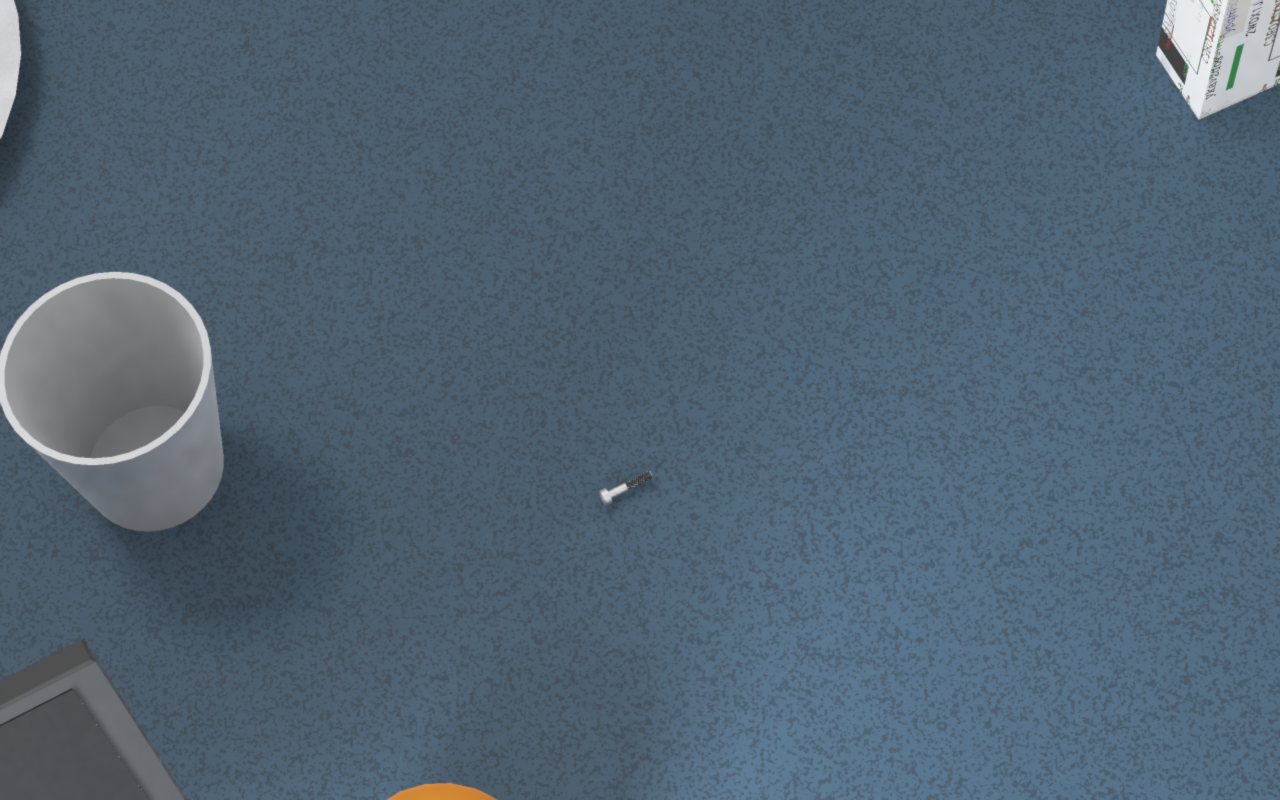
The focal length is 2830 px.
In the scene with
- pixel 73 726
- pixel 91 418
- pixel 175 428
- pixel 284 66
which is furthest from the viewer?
pixel 284 66

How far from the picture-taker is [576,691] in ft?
3.93

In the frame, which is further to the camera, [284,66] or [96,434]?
[284,66]

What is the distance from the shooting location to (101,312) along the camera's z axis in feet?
3.94

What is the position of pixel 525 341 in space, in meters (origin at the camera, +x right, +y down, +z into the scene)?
(-0.051, -0.026, 1.272)

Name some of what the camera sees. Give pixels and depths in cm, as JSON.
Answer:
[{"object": "cup", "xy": [118, 396], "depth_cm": 125.0}]

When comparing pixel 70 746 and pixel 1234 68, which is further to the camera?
pixel 1234 68

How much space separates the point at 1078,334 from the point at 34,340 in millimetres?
455

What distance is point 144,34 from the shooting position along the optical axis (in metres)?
1.35

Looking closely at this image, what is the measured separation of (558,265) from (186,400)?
7.03 inches

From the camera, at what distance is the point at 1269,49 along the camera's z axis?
127.4 cm

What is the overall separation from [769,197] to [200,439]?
29.0 cm

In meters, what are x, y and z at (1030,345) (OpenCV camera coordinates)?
(0.174, -0.024, 1.258)

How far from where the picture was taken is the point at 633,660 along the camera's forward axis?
47.38 inches

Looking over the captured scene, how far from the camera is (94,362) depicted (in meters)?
1.23

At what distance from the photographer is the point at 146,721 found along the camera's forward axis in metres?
1.20

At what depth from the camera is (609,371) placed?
126.3 cm

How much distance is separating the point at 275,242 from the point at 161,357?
0.325 ft
